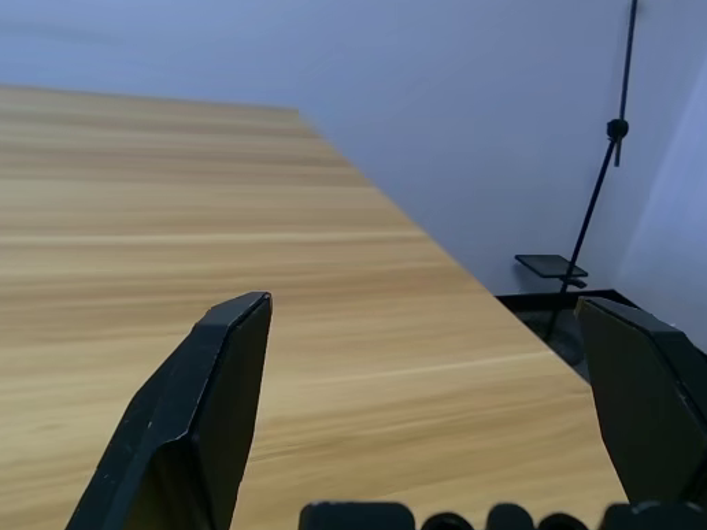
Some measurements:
**Based on this photo, what's the distance between pixel (165, 427) and pixel (97, 259), in mm?**
roughly 354 mm

**What distance is pixel (165, 427) from the camera at, in mm?**
roughly 80 mm

**How far back from the lens is pixel (73, 4), in mm?**
roughly 913 mm

**Nearer to camera: pixel (421, 123), or pixel (97, 259)?**
pixel (97, 259)

